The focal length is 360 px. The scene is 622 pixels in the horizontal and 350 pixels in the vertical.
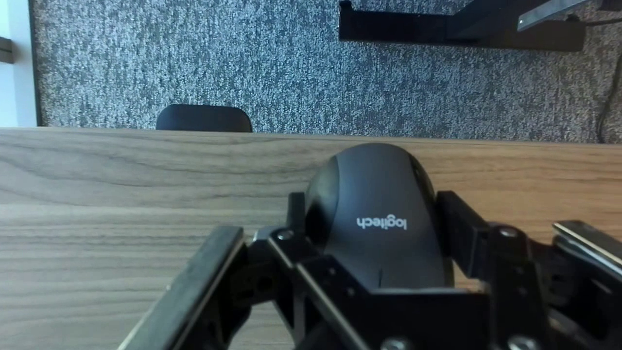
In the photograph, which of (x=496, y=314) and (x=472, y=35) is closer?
(x=496, y=314)

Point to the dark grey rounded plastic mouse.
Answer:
[383,194]

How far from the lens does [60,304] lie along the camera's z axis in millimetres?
244

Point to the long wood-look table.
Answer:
(121, 189)

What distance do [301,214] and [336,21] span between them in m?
0.89

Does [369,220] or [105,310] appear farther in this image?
[105,310]

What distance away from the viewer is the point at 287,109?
0.95m

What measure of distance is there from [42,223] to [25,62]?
0.92m

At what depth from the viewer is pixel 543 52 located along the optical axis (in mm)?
945

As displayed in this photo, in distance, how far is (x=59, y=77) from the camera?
0.92 m

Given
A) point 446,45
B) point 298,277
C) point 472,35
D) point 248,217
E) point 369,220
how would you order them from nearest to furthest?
point 298,277, point 369,220, point 248,217, point 472,35, point 446,45

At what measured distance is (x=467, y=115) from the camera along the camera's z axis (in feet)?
3.16

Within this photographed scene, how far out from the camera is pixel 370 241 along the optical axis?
0.505ft

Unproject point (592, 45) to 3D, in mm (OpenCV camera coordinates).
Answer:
(747, -342, 944)

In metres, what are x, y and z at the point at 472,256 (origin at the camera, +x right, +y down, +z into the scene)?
(0.060, 0.030, 0.131)

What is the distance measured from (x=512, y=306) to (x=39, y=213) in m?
0.28

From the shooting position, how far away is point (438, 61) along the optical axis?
3.094 ft

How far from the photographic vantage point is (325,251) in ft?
0.52

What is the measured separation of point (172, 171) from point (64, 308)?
0.12m
